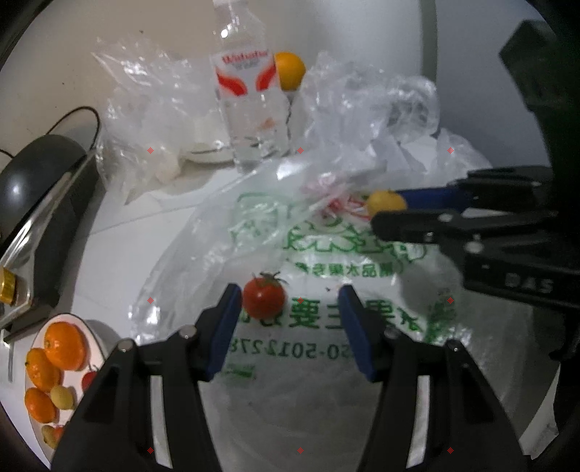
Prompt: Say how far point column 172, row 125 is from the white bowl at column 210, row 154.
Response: 79 millimeters

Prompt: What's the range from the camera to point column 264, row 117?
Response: 187 millimeters

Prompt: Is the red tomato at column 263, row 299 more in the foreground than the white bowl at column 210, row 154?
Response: yes

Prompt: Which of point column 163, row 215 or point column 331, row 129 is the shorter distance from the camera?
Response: point column 331, row 129

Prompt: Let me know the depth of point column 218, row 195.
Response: 140 millimeters

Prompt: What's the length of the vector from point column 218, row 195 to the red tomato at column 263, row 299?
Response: 72 millimeters

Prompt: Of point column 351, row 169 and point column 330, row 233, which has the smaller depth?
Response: point column 351, row 169

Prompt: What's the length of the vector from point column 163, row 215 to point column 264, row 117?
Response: 163 millimeters

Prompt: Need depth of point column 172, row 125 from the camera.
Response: 192 millimeters

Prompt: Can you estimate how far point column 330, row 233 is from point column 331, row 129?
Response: 83 millimeters

